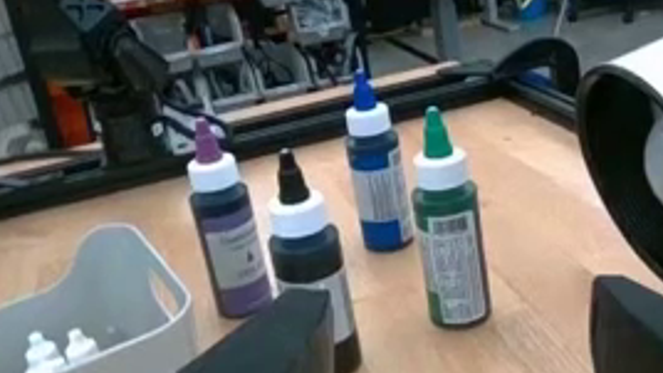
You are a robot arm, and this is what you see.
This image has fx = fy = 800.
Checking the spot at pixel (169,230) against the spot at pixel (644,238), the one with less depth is the spot at pixel (644,238).
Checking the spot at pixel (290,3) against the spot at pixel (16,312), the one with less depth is the spot at pixel (16,312).
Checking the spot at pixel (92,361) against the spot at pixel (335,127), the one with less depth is the spot at pixel (92,361).
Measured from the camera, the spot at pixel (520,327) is forty-two centimetres away.
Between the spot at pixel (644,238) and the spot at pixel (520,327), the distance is nine centimetres.
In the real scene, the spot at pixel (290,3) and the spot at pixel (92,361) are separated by one hundred ninety-two centimetres, point to point.
